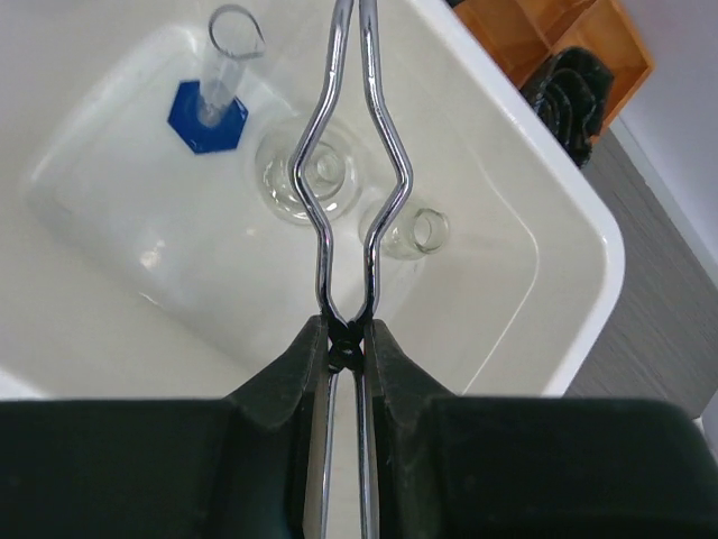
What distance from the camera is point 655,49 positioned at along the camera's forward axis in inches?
15.99

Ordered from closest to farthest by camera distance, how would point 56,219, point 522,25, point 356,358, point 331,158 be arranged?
point 356,358, point 331,158, point 56,219, point 522,25

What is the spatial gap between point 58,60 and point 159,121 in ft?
0.235

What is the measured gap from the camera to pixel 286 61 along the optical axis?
293 millimetres

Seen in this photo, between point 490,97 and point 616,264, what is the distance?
0.385 ft

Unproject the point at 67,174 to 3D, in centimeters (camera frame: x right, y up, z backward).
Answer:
(-19.7, 6.9, -30.1)

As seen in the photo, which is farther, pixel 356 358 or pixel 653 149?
pixel 653 149

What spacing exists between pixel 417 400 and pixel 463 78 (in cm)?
17.7

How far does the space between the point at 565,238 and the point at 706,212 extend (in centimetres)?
39.1

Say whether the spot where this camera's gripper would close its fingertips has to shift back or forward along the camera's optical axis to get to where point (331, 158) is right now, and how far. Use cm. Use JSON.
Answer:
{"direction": "forward", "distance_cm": 12.1}

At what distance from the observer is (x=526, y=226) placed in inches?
10.77

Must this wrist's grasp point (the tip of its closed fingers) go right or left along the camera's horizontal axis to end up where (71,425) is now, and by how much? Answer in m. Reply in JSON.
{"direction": "left", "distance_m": 0.019}

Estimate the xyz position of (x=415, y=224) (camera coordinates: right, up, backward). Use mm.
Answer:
(43, 35, -303)

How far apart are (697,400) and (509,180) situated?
515 mm

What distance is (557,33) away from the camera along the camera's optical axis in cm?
39.0

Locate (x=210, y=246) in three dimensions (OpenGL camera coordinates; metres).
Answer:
(-0.109, 0.021, -0.336)

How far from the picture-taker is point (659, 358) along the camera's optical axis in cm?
52.5

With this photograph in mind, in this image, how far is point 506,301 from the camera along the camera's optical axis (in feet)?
0.961

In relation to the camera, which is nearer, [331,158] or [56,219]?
[331,158]

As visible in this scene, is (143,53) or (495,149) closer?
(495,149)

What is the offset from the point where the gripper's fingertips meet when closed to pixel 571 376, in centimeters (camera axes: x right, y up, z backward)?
(12.2, -3.8, -9.0)

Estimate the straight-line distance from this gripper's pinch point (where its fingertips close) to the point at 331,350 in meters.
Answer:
0.013

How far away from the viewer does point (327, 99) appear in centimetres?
13.2

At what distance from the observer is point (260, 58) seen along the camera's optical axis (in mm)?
310

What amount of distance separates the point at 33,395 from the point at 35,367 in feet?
0.043

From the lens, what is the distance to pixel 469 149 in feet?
0.818

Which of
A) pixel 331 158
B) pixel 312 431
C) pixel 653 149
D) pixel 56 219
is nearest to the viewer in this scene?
pixel 312 431
